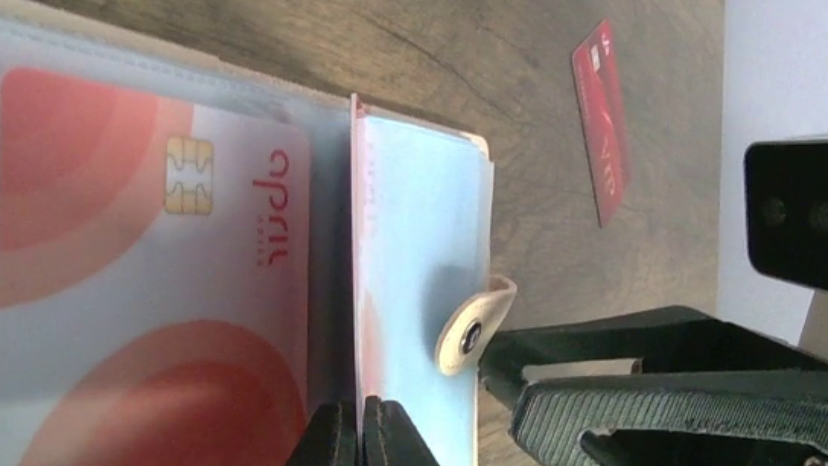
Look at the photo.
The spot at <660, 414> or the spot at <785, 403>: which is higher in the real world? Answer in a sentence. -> Of the spot at <660, 414> and the spot at <785, 403>, the spot at <785, 403> is higher.
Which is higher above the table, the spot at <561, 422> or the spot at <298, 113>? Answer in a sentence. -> Of the spot at <561, 422> and the spot at <298, 113>, the spot at <561, 422> is higher.
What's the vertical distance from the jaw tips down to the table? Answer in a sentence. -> The fingertips are 2.9 centimeters off the table.
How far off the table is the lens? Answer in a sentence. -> The lens's height over the table is 8.8 centimeters.
